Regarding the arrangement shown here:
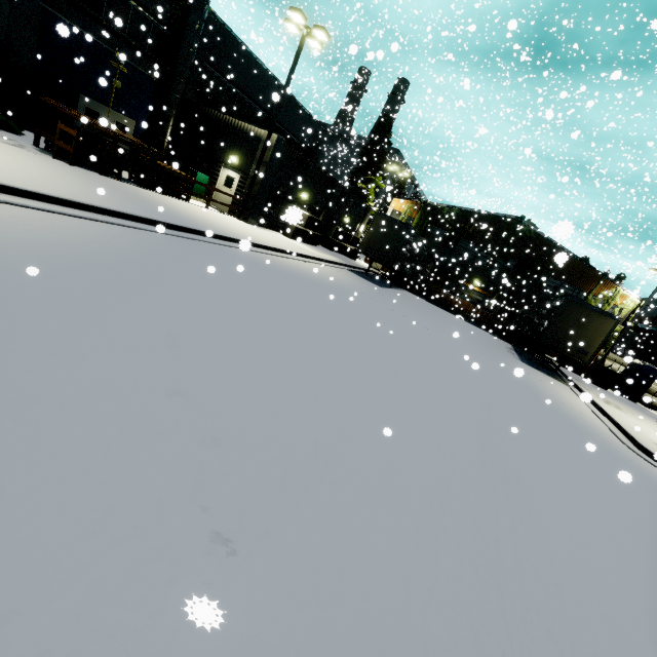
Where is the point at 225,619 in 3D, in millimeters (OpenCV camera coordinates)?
(-609, 1717, 1938)

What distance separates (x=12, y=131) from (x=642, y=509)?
74.9ft

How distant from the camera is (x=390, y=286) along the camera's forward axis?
970 inches

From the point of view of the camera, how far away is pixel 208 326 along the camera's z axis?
5.33 m

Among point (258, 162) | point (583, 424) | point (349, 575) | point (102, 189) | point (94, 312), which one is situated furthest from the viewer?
point (258, 162)

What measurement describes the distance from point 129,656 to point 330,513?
168 centimetres

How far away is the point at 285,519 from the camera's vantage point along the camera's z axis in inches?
107

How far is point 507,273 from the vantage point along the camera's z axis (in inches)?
1259

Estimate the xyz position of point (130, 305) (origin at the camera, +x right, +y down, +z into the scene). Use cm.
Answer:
(-292, -34, 486)

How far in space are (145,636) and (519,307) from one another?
36.2m

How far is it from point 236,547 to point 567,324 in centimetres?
2042

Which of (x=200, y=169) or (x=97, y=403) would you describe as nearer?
(x=97, y=403)

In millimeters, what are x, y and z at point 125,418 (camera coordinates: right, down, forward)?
(-1818, 805, 2945)

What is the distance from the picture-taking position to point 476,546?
3424mm

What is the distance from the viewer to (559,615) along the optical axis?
3.08 meters

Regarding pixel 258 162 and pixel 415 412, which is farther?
pixel 258 162

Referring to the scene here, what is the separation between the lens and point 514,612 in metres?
2.89

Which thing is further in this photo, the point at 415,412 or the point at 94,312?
the point at 415,412

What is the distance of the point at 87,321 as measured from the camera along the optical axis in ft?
13.2

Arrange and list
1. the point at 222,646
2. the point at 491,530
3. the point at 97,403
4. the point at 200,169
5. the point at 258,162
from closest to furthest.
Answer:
the point at 222,646, the point at 97,403, the point at 491,530, the point at 258,162, the point at 200,169

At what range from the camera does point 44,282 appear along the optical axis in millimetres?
4398

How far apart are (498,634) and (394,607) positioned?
37.4 inches

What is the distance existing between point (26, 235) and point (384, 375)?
6.85 m
